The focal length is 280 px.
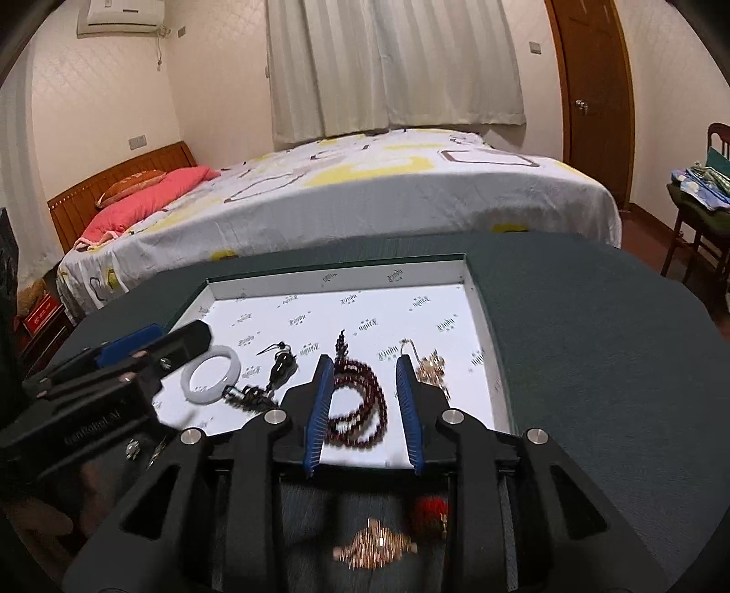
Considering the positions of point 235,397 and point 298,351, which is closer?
point 235,397

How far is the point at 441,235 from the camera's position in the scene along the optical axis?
1.427ft

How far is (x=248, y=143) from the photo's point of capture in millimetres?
1725

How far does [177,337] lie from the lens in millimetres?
117

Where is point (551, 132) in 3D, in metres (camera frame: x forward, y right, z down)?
(1.389, 1.292, -1.122)

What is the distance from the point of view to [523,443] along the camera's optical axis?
0.208ft

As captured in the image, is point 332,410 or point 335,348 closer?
point 332,410

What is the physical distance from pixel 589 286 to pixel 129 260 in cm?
103.7

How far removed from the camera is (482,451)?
0.200 feet

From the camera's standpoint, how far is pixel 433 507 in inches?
4.59

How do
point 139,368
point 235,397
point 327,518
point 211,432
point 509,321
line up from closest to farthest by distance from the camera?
point 139,368 → point 327,518 → point 211,432 → point 235,397 → point 509,321

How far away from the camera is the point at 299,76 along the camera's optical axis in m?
1.371

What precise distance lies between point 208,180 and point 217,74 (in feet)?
3.136

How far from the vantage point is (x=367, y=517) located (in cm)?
12.6

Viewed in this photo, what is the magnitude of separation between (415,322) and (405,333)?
15 mm

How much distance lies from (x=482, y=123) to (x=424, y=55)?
0.566 metres

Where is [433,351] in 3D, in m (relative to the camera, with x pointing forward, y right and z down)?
(0.202, 0.051, 0.043)
